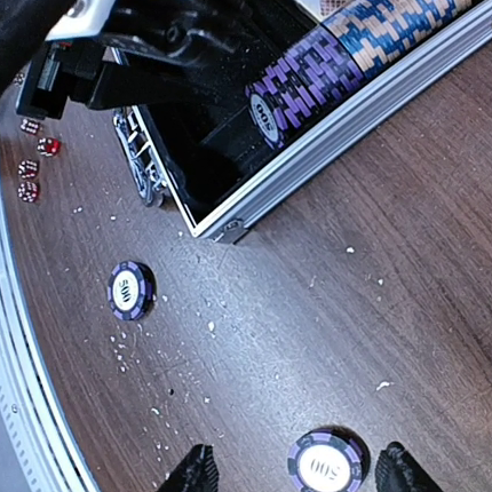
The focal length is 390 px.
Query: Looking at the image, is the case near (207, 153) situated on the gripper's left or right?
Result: left
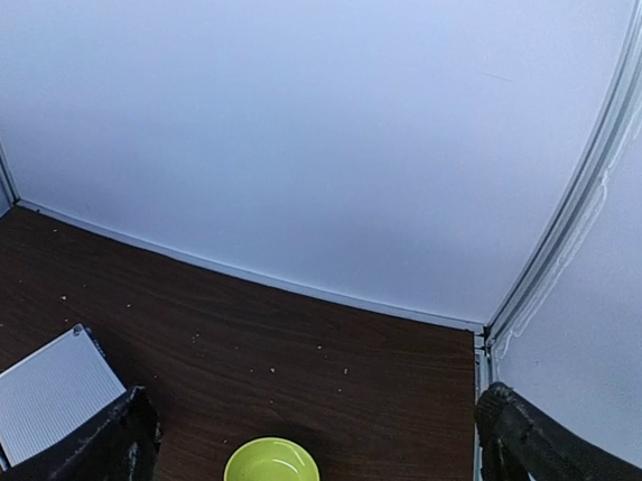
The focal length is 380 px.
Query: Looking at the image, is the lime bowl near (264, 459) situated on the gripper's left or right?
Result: left
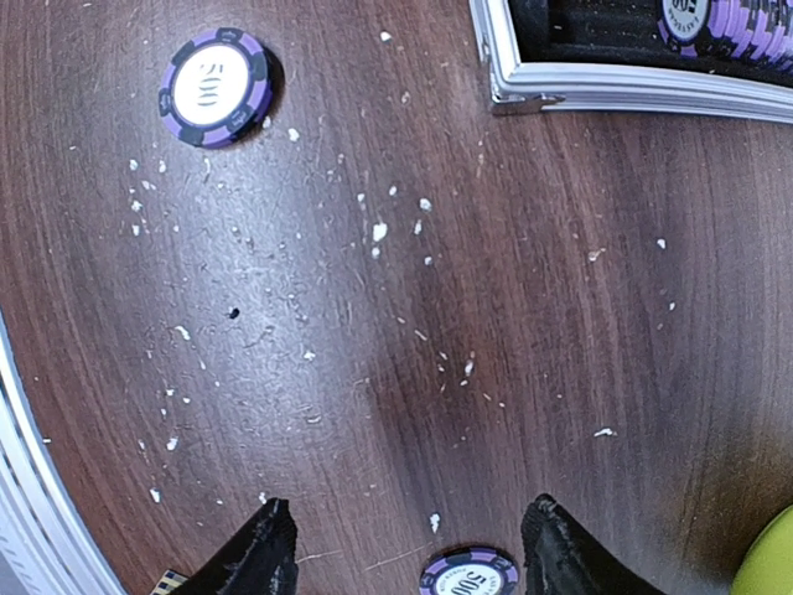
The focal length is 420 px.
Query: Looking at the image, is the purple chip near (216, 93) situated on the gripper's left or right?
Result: left
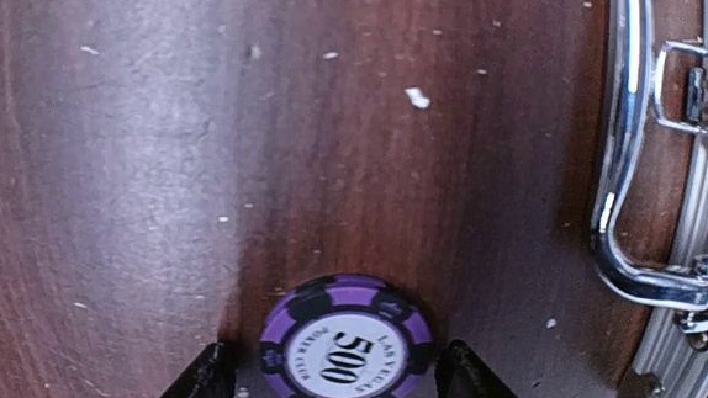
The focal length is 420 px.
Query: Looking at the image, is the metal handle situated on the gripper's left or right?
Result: right
